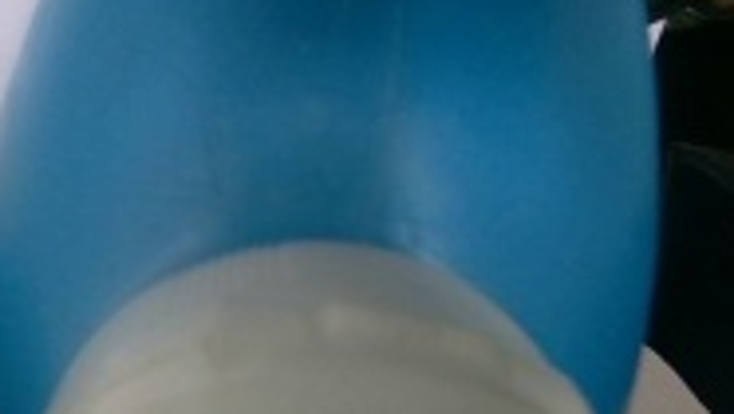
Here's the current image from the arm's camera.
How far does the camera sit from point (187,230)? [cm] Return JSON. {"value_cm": 6.5}
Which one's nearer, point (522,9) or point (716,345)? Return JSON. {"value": "point (522,9)"}
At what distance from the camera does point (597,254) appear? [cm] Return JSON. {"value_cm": 7.9}
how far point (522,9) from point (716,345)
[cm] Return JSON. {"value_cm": 4.5}
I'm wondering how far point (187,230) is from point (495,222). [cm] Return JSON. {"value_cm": 2.4}
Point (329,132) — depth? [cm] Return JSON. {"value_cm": 6.6}
